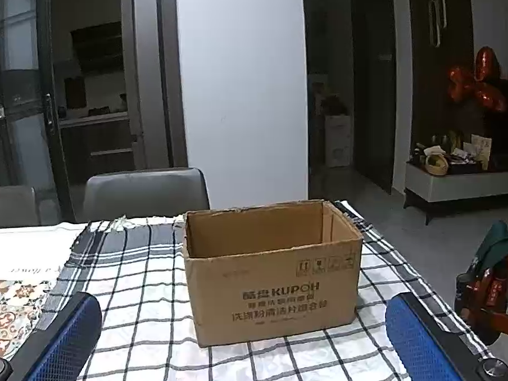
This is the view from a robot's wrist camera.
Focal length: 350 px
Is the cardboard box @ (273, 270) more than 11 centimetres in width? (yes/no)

Yes.

